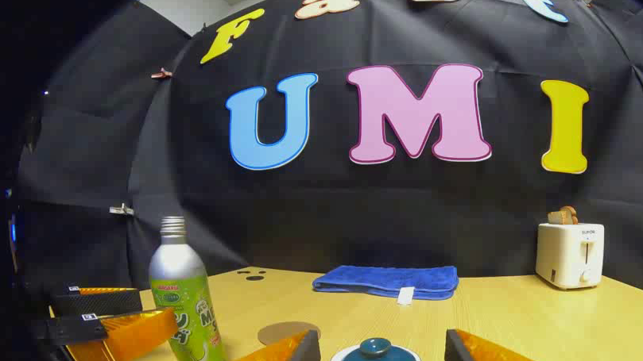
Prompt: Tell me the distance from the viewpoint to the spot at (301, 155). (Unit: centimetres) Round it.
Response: 74 centimetres or so.

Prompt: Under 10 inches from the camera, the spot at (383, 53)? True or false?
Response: false

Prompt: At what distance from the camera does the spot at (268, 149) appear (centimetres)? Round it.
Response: Approximately 77 centimetres.

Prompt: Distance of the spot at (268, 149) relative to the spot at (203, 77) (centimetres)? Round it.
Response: 55 centimetres or so.

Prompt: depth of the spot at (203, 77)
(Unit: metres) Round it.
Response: Roughly 0.91 metres.

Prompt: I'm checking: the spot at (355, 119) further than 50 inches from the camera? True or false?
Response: false

